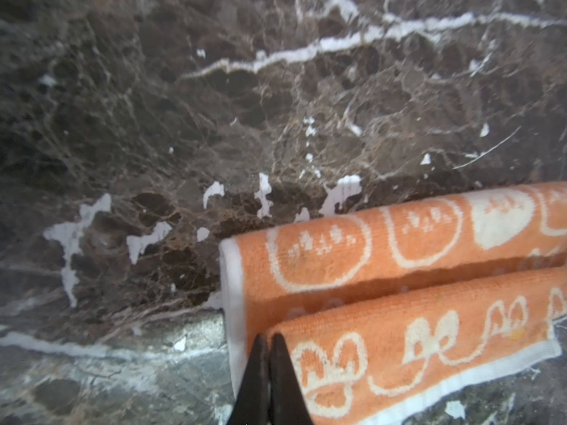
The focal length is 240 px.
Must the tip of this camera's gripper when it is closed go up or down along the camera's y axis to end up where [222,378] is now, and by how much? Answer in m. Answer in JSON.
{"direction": "down", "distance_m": 0.029}

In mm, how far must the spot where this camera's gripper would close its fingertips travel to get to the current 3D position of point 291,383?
27

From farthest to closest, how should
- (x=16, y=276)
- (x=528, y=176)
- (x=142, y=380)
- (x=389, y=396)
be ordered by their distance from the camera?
(x=528, y=176)
(x=389, y=396)
(x=142, y=380)
(x=16, y=276)

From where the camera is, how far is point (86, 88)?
0.284ft

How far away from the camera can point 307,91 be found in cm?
11.9

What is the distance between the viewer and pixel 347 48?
4.89 inches

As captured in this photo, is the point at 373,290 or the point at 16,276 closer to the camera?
the point at 16,276

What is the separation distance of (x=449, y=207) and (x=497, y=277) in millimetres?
54

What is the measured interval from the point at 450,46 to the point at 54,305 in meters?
0.238

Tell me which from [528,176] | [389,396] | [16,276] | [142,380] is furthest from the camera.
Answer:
[528,176]

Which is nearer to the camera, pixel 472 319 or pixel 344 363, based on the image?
pixel 344 363

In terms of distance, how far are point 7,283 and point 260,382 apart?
0.103m

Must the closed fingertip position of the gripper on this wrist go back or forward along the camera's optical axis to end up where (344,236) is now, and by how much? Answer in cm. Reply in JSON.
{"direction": "forward", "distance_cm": 1.9}

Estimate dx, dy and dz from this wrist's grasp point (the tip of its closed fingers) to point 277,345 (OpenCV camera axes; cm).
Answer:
(0.5, -0.7, -0.9)

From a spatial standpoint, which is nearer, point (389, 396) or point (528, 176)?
point (389, 396)

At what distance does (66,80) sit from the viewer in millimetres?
84

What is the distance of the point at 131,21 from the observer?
0.293ft

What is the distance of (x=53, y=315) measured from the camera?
91 millimetres

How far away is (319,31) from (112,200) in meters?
0.120

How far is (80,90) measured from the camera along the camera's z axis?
8.6 cm

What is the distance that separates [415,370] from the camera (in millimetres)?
138

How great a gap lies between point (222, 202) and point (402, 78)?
0.119 metres

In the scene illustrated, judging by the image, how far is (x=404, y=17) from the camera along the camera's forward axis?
0.440 ft

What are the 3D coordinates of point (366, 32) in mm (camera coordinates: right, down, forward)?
(43, -87, 127)

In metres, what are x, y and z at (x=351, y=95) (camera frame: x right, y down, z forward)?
(0.035, -0.058, 0.128)

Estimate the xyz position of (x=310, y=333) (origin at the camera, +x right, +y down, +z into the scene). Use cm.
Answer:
(1.1, 4.8, 10.3)

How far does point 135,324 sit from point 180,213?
51 millimetres
